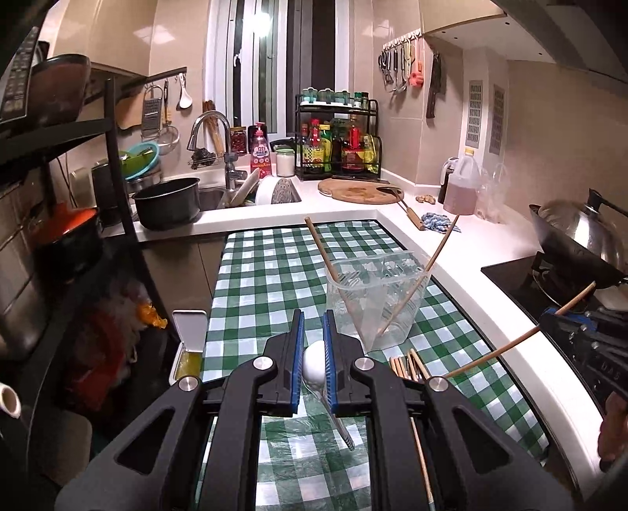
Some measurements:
**Can you see the stove? Yes or no?**
Yes.

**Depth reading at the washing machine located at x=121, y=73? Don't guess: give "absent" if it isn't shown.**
absent

**Find a white spoon and give the pixel. Don't guess: give "absent" if it isn't shown.**
x=314, y=363

